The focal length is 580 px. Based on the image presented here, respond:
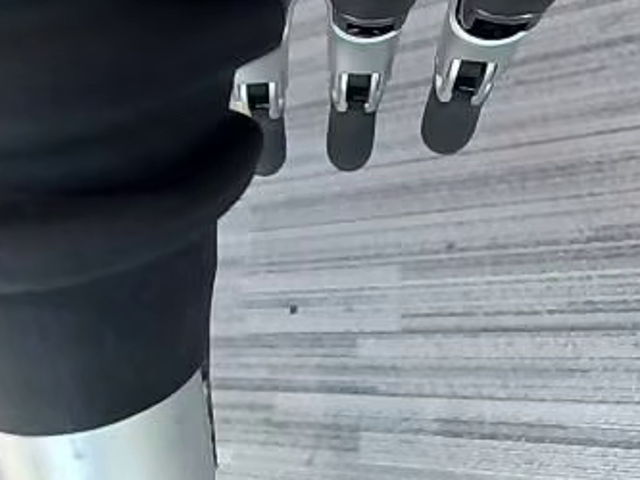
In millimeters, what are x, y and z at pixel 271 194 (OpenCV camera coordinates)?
(-62, -57, 739)

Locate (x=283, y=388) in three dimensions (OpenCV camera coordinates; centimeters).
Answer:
(-4.2, 16.9, 64.5)

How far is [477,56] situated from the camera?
0.14m

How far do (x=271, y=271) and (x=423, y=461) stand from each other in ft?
0.90

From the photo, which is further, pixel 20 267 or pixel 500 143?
pixel 500 143

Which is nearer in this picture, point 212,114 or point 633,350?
point 212,114

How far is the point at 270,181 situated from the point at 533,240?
31.9cm

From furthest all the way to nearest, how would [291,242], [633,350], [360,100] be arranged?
[291,242], [633,350], [360,100]

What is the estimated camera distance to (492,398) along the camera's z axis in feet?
1.86

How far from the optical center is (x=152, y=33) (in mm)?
47

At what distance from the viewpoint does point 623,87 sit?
0.62 metres

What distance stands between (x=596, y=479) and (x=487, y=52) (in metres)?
0.50

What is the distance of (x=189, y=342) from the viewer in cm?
6.6

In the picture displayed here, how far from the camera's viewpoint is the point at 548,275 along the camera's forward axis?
0.59 metres

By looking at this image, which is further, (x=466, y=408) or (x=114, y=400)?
(x=466, y=408)

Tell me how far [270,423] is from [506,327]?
10.63 inches

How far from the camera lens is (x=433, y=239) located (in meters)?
0.64

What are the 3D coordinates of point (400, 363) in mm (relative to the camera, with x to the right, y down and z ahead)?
(83, 130, 609)

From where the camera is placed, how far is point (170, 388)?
2.57 inches

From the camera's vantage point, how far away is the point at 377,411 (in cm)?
60.1

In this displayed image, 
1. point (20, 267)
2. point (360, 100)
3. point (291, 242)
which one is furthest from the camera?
point (291, 242)

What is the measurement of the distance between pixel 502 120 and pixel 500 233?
5.08 inches

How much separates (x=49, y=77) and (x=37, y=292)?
2.1 centimetres
